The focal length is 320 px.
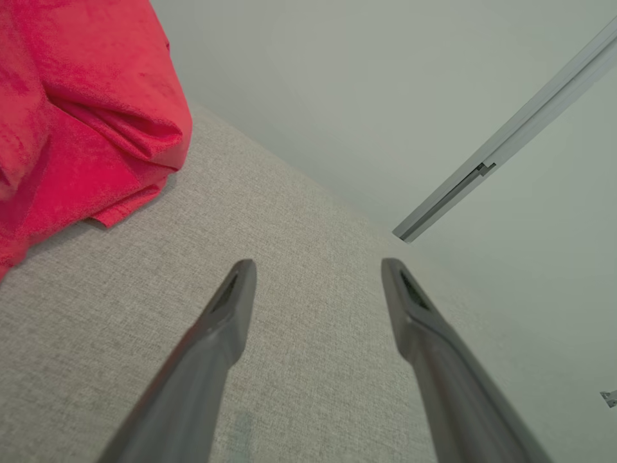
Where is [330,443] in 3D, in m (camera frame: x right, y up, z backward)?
(0.013, -0.124, -0.176)

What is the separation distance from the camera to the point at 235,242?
24.4 cm

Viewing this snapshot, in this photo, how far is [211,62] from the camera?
608 millimetres

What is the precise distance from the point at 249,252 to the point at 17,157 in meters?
0.143

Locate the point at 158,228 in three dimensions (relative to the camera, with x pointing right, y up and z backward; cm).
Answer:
(-10.0, 0.2, -21.5)

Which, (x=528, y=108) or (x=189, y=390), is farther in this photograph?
(x=528, y=108)

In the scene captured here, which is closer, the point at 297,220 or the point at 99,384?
the point at 99,384

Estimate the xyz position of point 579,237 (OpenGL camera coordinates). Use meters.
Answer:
(0.648, -0.013, -0.700)

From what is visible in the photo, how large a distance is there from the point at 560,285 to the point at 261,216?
34.71 inches

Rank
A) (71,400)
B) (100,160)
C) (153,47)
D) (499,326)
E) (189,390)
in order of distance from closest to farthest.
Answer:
1. (189,390)
2. (71,400)
3. (100,160)
4. (153,47)
5. (499,326)

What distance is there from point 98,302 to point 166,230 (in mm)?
66

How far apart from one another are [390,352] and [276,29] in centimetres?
56.8

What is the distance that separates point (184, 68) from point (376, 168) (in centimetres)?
42.6

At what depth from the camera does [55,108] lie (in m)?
0.167

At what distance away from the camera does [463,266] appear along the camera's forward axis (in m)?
0.802

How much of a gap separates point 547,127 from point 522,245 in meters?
0.290

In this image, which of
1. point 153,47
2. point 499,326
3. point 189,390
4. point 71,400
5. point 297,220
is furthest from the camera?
point 499,326

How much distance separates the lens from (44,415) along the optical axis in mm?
125

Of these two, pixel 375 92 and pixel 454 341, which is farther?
pixel 375 92

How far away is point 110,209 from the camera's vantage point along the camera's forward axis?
194mm

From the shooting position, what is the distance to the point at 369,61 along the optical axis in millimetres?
575

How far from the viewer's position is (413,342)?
0.074 metres

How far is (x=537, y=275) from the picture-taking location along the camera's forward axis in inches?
30.55
